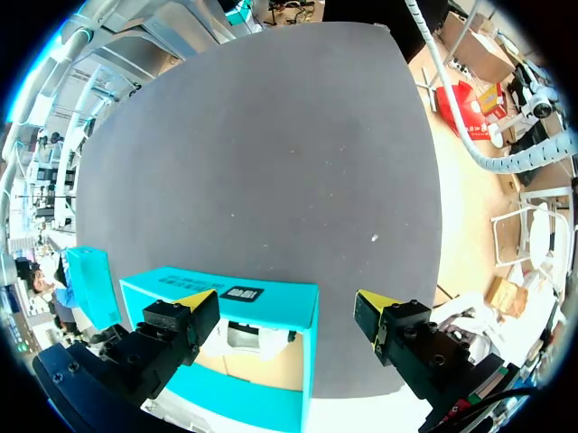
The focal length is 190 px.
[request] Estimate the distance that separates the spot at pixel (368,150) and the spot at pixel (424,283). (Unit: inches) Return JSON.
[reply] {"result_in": 10.4}
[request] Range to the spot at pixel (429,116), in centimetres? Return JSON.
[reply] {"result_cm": 90.6}
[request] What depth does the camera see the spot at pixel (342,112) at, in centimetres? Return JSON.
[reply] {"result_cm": 29.9}
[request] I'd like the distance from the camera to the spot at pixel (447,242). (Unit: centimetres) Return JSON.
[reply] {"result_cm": 92.6}
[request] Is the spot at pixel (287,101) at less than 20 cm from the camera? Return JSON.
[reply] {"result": false}
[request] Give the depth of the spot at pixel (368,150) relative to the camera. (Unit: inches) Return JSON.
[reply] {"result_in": 11.5}
